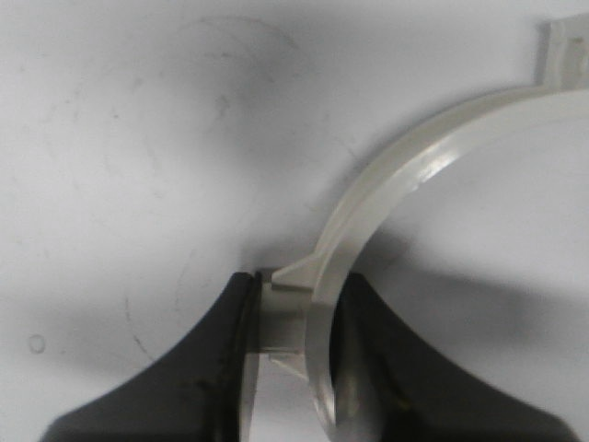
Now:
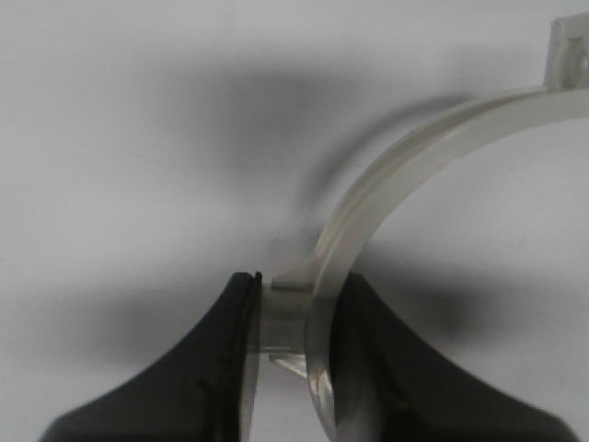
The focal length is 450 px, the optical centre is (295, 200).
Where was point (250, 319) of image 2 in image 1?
on the gripper
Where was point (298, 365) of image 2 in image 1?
moved
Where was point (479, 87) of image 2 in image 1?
out of view
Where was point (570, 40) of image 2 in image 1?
moved
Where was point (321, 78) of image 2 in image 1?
out of view
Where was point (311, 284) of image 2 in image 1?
moved
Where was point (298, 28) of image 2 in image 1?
out of view
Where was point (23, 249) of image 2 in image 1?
out of view
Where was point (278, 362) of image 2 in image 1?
moved
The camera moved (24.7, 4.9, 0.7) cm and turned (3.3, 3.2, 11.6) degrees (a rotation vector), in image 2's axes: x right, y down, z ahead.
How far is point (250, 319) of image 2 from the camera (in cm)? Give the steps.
Match in image 1: it moves with the camera, so can't triangulate
Estimated depth ≈ 9.9 cm
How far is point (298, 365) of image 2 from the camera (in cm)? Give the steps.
Match in image 1: it moved, so can't triangulate
Estimated depth ≈ 12.7 cm
